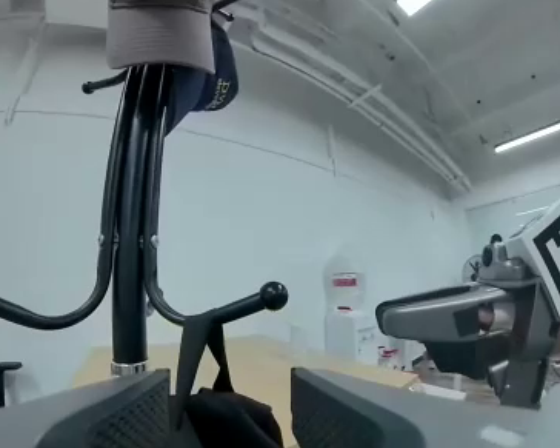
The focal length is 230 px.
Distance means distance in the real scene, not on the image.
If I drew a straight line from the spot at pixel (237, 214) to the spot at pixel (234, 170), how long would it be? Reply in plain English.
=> Best guess: 0.33 m.
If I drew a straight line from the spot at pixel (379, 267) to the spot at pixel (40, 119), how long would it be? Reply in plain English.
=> Best guess: 2.93 m.
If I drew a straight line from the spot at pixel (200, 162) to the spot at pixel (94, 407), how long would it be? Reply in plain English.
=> Best guess: 1.55 m.
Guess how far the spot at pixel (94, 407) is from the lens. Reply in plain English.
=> The depth is 0.04 m.
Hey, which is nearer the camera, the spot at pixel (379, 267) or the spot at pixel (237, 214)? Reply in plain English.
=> The spot at pixel (237, 214) is nearer the lens.
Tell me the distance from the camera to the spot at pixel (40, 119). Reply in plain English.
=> That's 0.91 m.
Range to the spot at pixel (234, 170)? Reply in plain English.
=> About 1.59 m.
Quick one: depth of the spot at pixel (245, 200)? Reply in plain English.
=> About 1.57 m.
